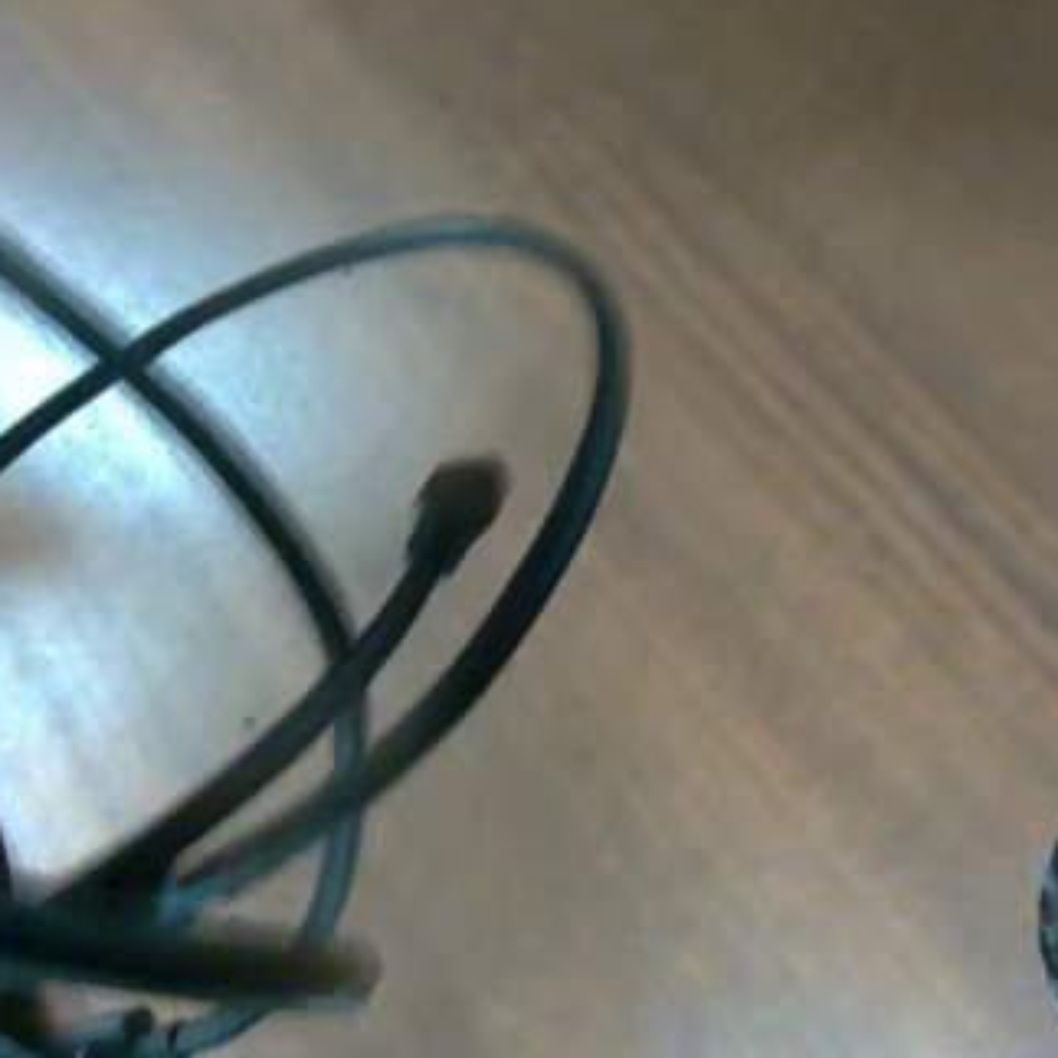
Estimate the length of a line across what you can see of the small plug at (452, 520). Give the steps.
Real size ~ 3.5 cm
Endpoints: (439, 563), (473, 460)
Size in the image = sqrt((473 - 439)**2 + (563 - 460)**2) = 108 px
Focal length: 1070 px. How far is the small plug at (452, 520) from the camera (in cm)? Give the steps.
Distance = focal length * real size / size in the image = 1070 * 3.5 / 108 = 34.7 cm
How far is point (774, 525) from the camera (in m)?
0.302
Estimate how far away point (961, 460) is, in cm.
28.6
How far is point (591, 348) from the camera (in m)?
0.336
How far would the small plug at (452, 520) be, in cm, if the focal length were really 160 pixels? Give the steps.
Distance = focal length * real size / size in the image = 160 * 3.5 / 108 = 5.2 cm
